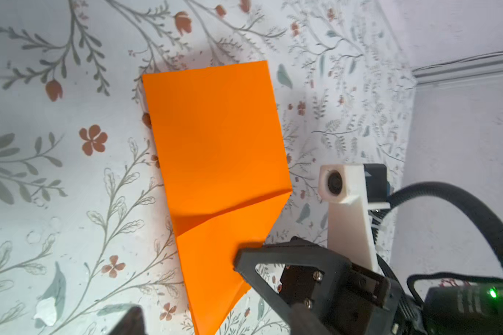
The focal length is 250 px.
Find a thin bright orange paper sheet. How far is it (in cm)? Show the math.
Position in the image: (217, 130)
Endpoints: (171, 215), (291, 190)
Apparent size = √((291 - 171)² + (215 - 190)²) = 123 px
Actual size ≈ 9.5 cm
Distance = focal length × actual size / apparent size = 250 × 9.5 / 123 = 19.3 cm
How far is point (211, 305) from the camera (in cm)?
18.1
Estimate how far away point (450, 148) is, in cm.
60.9
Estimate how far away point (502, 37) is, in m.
0.506
